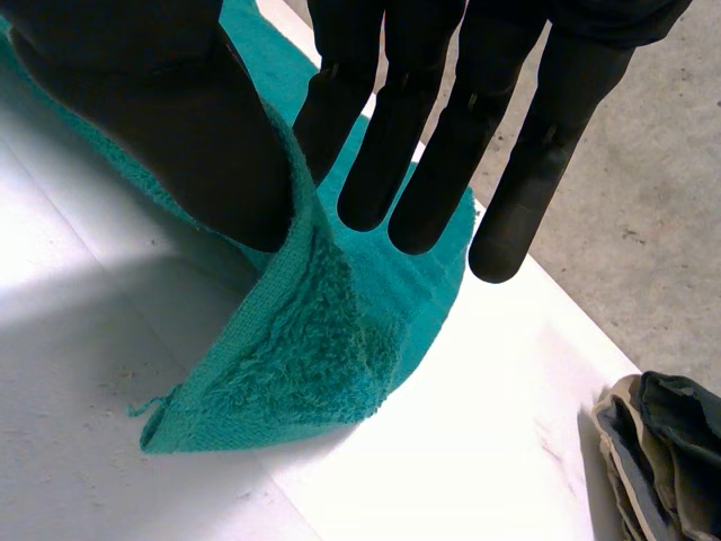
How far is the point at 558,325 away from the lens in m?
0.433

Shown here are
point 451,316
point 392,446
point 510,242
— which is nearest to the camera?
point 510,242

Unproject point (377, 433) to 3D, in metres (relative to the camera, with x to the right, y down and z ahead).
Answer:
(0.008, 0.065, 0.173)

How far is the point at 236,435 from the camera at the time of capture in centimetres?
12.8

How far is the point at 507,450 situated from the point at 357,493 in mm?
107

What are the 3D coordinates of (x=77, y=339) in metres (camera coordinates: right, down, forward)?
(-0.077, 0.020, 0.122)

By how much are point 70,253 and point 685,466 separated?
1.075ft

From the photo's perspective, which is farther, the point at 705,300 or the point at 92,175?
the point at 705,300

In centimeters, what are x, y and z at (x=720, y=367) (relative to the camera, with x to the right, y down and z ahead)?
(45.3, 12.6, 54.8)

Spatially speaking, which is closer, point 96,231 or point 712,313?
point 96,231

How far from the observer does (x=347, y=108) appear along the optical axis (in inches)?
5.32

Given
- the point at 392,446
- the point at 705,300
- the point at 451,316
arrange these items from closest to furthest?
the point at 392,446 < the point at 451,316 < the point at 705,300

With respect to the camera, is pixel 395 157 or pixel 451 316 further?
pixel 451 316

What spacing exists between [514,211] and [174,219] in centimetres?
12.2

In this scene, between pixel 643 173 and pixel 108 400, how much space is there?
59.9cm

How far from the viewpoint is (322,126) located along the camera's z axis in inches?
5.27

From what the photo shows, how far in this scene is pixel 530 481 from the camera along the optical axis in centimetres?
21.9

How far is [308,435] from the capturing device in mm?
150

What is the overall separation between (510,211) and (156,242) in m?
0.118

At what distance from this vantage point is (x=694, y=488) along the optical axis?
246mm

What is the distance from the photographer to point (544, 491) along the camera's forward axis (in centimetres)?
22.1

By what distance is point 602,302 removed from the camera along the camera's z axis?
58.3 cm

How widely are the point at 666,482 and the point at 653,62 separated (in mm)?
455
